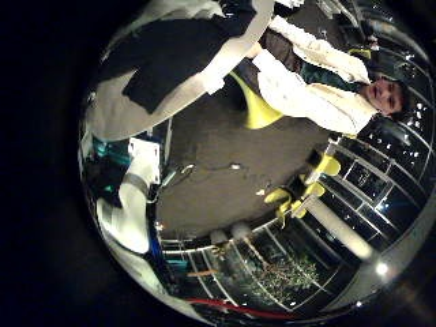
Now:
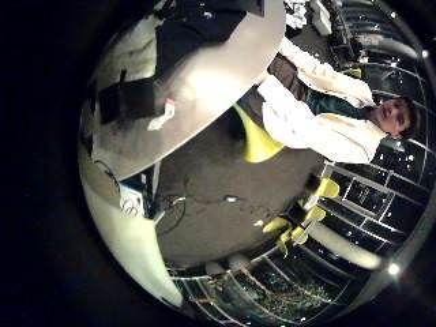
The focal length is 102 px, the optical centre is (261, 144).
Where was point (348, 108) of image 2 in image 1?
[339, 81]
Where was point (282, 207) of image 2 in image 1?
[284, 179]
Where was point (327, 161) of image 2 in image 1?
[331, 139]
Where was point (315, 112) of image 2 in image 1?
[307, 82]
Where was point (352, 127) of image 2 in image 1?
[341, 98]
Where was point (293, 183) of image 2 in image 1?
[295, 156]
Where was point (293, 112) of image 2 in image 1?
[284, 79]
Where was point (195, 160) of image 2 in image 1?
[203, 129]
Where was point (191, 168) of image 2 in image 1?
[199, 136]
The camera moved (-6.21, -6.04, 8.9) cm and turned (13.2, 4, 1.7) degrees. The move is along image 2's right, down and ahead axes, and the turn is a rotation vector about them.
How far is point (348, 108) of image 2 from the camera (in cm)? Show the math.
Match in image 1: (339, 81)
Lens distortion: too large to triangulate
Depth by eye ~ 38.1 cm
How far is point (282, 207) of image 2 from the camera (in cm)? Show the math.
Match in image 1: (284, 179)
Lens distortion: too large to triangulate
Depth by eye ~ 200.1 cm
